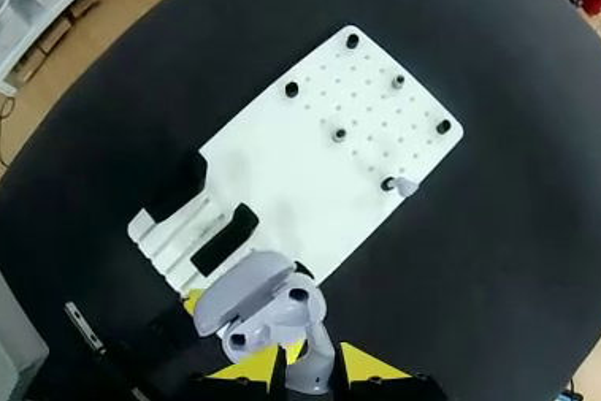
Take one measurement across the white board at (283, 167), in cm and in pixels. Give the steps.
Actual span ≈ 15.9 cm
Edges: (238, 115), (355, 251)
Span in the image = √((355 − 238)² + (251 − 115)²) = 179 px
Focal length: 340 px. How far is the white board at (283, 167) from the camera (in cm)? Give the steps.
Depth = focal length × actual span / span in the image = 340 × 15.9 / 179 = 30.2 cm
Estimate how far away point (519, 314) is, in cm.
29.9
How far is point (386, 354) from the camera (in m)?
0.29
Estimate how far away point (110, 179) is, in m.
0.28
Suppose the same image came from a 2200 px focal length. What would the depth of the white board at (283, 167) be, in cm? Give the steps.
Depth = focal length × actual span / span in the image = 2200 × 15.9 / 179 = 195.4 cm
